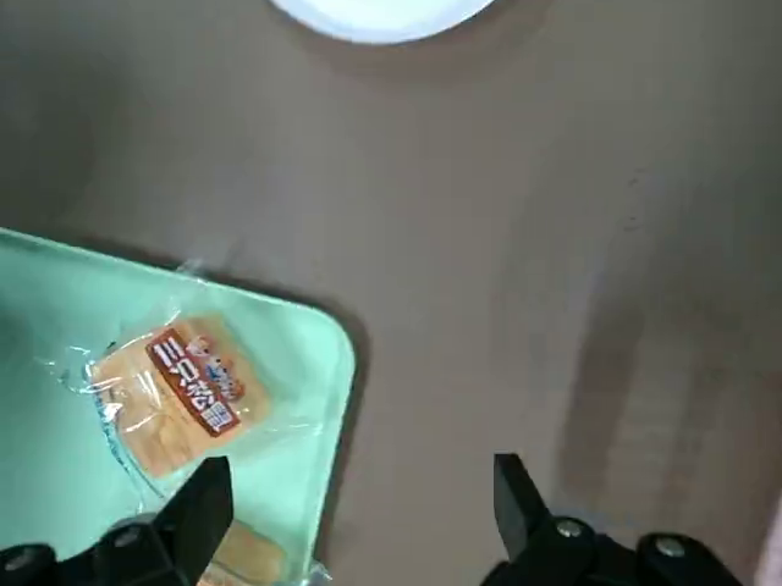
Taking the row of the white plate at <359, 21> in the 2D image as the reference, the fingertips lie below it.
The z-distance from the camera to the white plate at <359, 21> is 10 inches.
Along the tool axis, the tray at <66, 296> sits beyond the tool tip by 6 inches.
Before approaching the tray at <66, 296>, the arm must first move 8 inches to the left and 1 inch up.
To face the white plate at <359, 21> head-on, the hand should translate 0 inches to the left and 8 inches up.
